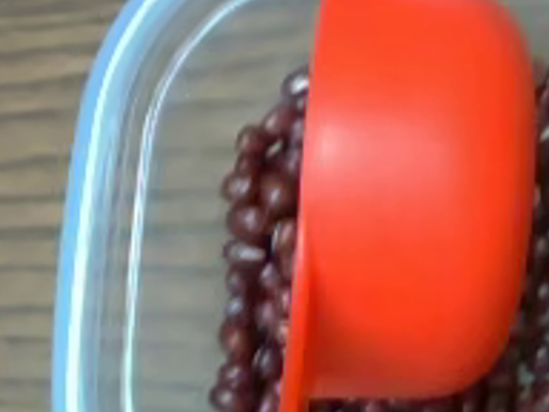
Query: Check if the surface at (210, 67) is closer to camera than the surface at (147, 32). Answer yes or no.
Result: no
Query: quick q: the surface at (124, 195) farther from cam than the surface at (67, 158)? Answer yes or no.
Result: no
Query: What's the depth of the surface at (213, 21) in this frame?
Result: 15.4 cm from the camera.
